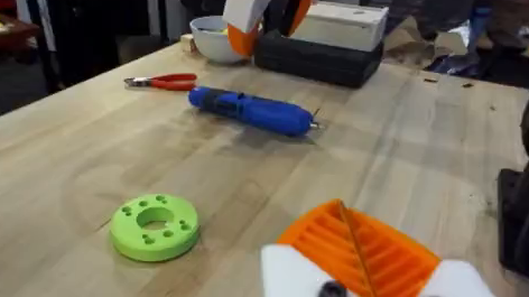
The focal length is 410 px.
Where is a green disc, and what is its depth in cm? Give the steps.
Location: (154, 221)
Edges: (110, 228), (197, 228)
Apparent span = 197 - 110 = 87 px
Real span: about 8.5 cm
Distance from the camera = focal length * real span / apparent span = 410 * 8.5 / 87 = 40.1 cm
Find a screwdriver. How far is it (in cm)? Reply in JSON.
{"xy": [279, 117], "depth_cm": 58.9}
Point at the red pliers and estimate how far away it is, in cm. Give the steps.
Location: (179, 82)
Edges: (126, 82), (194, 82)
Apparent span = 194 - 126 = 68 px
Real span: about 12.5 cm
Distance from the camera = focal length * real span / apparent span = 410 * 12.5 / 68 = 75.4 cm
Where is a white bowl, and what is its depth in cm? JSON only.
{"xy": [206, 46], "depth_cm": 83.2}
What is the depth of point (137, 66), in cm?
83.8
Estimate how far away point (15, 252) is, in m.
0.394
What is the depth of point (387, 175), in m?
0.534
